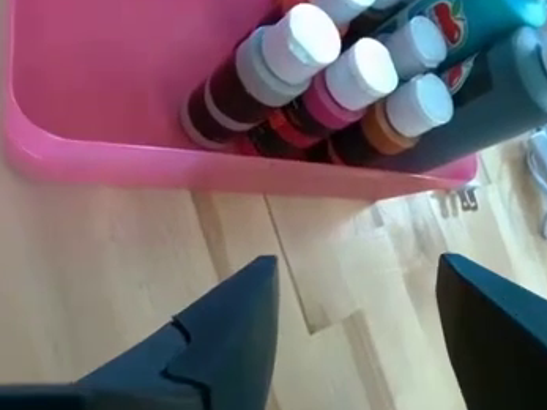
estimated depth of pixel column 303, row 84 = 8.8 inches
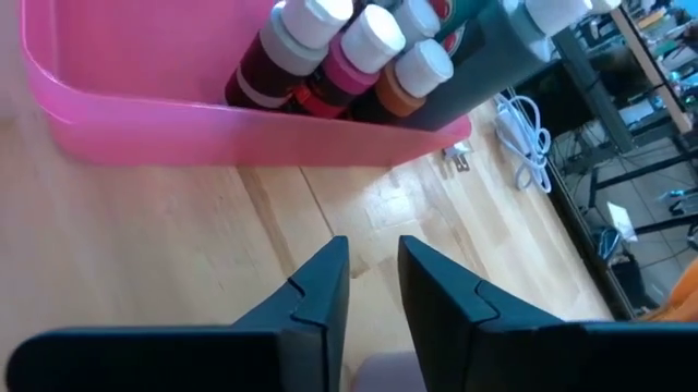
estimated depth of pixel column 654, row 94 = 90.7 inches
